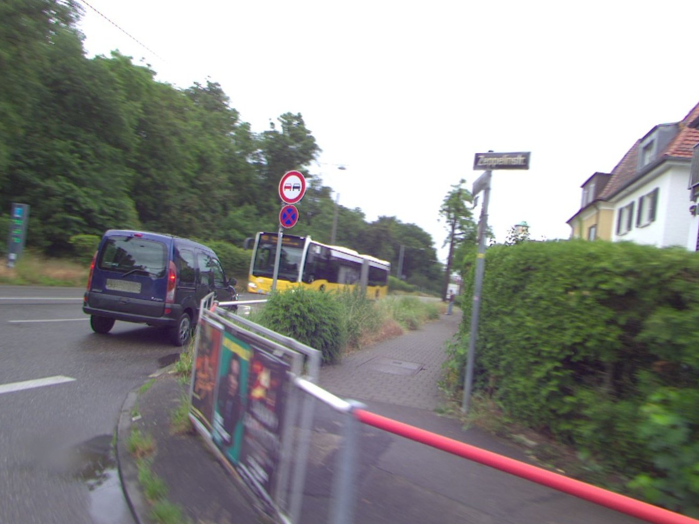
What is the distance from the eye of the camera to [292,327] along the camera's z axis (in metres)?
7.82

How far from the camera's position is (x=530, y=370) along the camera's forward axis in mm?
5167

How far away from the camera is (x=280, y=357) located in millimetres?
6996

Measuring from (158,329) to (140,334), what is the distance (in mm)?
1085

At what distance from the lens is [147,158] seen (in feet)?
106

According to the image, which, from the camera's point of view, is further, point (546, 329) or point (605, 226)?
point (605, 226)

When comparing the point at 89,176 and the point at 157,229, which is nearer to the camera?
the point at 89,176

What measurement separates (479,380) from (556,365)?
161 cm

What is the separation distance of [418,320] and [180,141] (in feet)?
94.4

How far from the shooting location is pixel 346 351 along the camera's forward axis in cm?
911

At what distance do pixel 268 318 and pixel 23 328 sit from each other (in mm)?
4127

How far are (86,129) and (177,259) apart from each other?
22.0 m

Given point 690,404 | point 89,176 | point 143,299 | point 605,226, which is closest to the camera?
point 690,404

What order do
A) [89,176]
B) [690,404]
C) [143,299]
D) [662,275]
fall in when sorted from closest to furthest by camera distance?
[690,404] < [662,275] < [143,299] < [89,176]

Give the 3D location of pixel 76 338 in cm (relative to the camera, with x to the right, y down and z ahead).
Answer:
(-432, 118, 819)

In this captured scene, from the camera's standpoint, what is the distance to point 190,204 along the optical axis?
34703 millimetres

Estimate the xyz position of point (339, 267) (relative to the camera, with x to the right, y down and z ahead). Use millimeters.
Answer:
(-586, 325, 29447)

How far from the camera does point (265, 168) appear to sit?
5776cm

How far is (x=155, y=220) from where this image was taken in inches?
1351

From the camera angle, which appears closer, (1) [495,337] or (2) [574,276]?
(2) [574,276]

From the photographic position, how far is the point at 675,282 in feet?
13.1

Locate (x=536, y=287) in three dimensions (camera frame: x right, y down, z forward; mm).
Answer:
(1915, 256, 5236)

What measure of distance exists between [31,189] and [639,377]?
84.8 feet
